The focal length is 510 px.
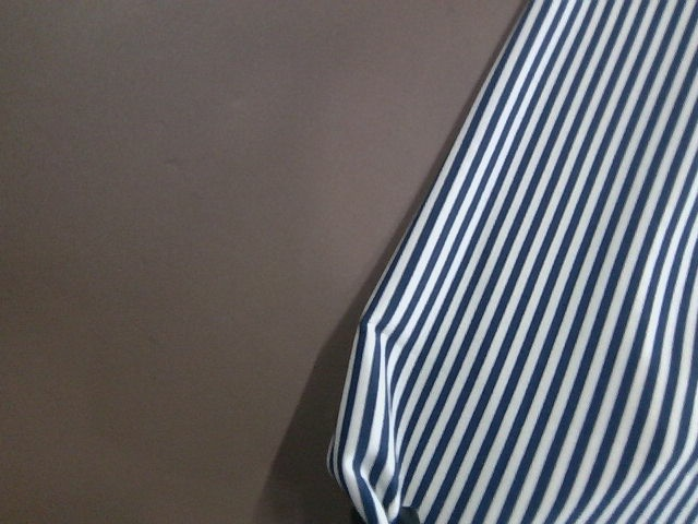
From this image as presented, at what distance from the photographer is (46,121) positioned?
0.196 m

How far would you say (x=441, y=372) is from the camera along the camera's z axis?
18.0 cm

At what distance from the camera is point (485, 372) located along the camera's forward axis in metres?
0.179

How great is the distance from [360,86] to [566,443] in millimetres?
151

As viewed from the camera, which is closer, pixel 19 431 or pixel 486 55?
pixel 19 431

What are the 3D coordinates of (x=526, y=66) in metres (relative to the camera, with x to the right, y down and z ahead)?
(0.069, -0.077, 0.197)

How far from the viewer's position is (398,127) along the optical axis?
195 millimetres

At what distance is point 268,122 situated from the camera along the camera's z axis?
0.195 meters

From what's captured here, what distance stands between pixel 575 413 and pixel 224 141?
0.162 meters

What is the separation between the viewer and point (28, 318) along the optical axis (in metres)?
0.185

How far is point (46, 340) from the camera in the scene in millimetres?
183

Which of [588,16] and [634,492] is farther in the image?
[588,16]

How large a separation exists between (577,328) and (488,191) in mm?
59

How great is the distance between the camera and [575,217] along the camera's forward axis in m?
0.188

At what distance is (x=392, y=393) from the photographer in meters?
0.177

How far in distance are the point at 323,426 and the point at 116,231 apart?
105mm

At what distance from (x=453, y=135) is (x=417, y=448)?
115 mm

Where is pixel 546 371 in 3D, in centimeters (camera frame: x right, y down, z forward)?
(7.0, 3.8, 17.9)

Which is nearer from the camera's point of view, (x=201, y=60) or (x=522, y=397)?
(x=522, y=397)

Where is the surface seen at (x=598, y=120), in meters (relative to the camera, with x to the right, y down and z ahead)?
(0.095, -0.055, 0.193)

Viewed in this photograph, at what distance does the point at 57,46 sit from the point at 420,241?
0.163 meters
